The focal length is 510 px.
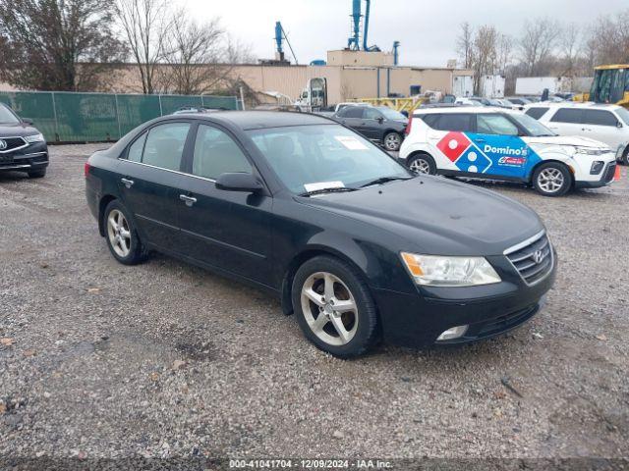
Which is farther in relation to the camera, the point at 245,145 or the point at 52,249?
the point at 52,249

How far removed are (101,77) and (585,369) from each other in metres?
24.6

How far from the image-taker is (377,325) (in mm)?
3250

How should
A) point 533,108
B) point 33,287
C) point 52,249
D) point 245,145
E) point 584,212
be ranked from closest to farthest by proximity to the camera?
point 245,145
point 33,287
point 52,249
point 584,212
point 533,108

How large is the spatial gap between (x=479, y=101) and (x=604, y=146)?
2322cm

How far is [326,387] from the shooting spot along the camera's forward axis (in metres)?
3.18

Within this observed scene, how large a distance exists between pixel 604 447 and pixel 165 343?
2839 mm

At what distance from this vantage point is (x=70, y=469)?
2514 mm

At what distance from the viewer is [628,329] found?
154 inches

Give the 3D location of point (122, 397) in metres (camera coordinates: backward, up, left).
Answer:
(-3.08, -0.99, 1.17)

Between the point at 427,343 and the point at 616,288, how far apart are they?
2.69 meters

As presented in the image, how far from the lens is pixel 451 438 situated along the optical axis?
2.73 meters

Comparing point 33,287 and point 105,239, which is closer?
point 33,287

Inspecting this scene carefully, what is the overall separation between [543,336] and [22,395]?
11.7ft

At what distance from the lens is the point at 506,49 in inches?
2970

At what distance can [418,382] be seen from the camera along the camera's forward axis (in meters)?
3.23

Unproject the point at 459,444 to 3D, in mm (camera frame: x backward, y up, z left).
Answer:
(-2678, -1106, -764)

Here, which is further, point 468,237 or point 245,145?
point 245,145

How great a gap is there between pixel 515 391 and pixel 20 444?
2.83 metres

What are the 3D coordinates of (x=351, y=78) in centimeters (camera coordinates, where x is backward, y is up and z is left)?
(-4762, 1479, -346)

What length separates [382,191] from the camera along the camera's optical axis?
12.7ft

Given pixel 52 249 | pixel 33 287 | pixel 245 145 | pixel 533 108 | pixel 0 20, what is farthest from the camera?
pixel 0 20

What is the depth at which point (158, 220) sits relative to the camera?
4719mm
